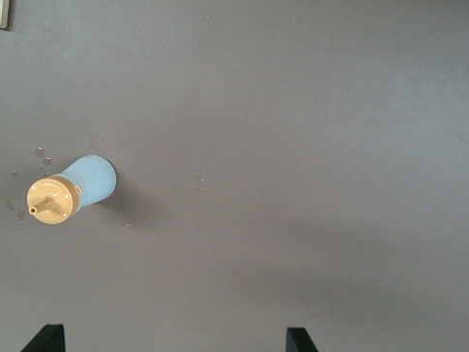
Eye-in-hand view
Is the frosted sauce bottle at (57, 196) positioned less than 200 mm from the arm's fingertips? No
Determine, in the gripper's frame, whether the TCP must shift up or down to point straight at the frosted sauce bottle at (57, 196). Up
